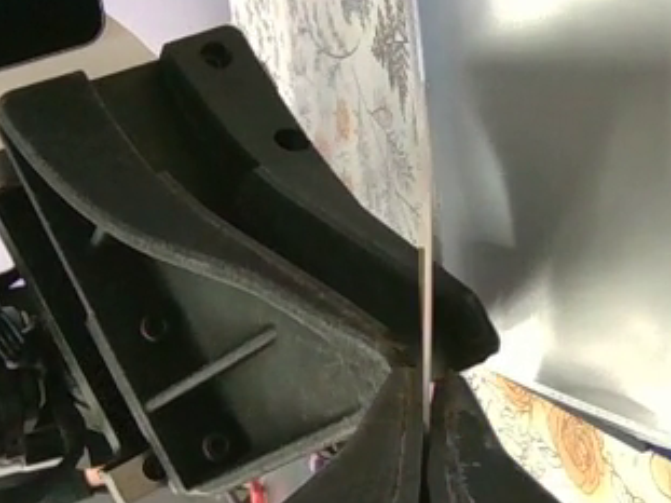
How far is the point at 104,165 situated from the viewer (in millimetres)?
198

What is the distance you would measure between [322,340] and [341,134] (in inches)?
10.35

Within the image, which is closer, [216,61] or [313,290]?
[313,290]

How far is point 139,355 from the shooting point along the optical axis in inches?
8.11

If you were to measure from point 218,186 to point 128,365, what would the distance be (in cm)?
4.5

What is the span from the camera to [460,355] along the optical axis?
157mm

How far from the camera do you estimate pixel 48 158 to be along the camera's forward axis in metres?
0.200

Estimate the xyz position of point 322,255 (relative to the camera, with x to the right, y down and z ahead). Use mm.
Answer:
(-2, 1, 185)

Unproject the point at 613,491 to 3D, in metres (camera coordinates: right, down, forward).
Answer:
(0.067, 0.058, 0.218)

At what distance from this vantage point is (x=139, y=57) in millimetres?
254

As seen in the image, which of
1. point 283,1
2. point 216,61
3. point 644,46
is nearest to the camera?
point 644,46

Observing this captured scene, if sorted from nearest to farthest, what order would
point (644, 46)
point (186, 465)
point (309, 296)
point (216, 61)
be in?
point (644, 46) < point (309, 296) < point (186, 465) < point (216, 61)

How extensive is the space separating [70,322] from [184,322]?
3.4 centimetres

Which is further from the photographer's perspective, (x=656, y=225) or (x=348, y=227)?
(x=348, y=227)

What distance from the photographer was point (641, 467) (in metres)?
0.204

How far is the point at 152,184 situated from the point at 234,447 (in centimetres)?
5.8

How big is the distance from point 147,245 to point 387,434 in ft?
0.292

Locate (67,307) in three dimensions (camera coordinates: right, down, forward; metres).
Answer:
(-0.062, 0.013, 0.225)

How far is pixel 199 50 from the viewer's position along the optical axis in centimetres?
23.2

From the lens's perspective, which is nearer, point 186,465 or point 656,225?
point 656,225

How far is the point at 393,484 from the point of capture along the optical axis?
9.4cm

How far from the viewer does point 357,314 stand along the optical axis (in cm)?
16.0

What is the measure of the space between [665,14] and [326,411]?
9.1cm
